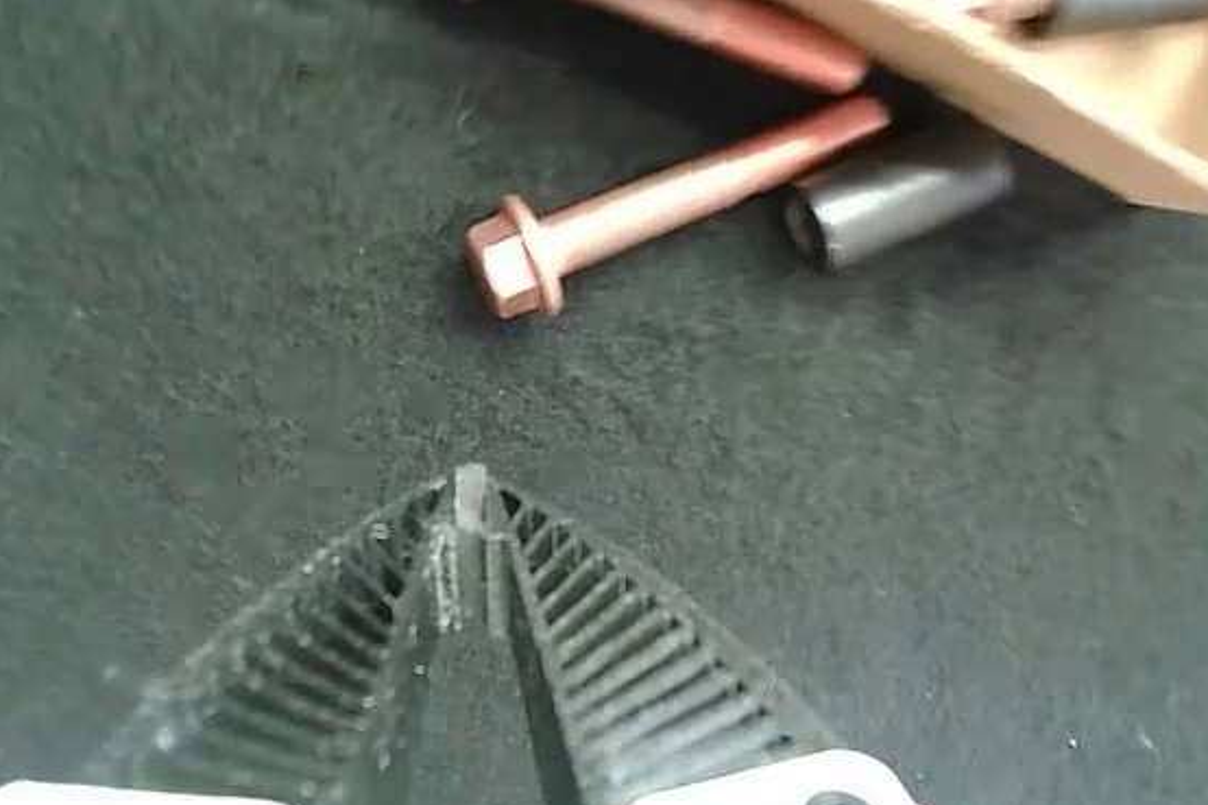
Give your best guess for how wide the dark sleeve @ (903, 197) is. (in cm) 1.8 cm
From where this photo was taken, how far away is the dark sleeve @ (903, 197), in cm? 17.2 cm
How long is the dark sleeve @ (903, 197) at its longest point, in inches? 1.6 in
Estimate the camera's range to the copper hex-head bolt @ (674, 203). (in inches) 6.4 in
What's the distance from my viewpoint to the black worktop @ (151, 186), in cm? 15.2 cm
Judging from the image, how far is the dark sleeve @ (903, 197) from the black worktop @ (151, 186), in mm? 123 mm
